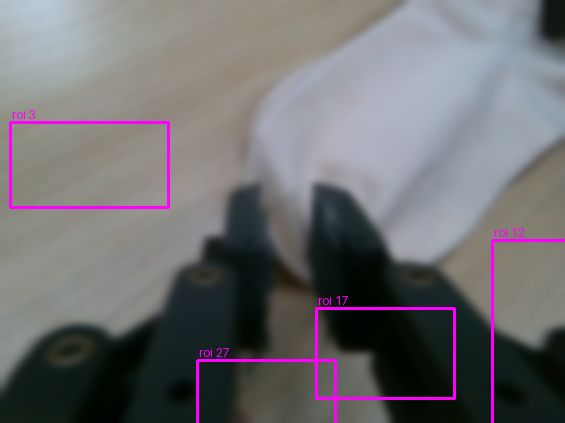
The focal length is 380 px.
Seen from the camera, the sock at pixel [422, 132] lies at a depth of 13.3 cm.
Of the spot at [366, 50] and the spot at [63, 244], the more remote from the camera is the spot at [366, 50].
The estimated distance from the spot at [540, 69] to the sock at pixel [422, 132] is 9.7 cm.
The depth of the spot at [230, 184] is 12.2 cm.
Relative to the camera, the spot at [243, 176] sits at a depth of 12.1 cm.
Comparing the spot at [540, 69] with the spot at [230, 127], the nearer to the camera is the spot at [230, 127].
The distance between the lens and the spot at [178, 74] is 13.9 cm.
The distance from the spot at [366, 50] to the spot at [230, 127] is 6.2 cm.
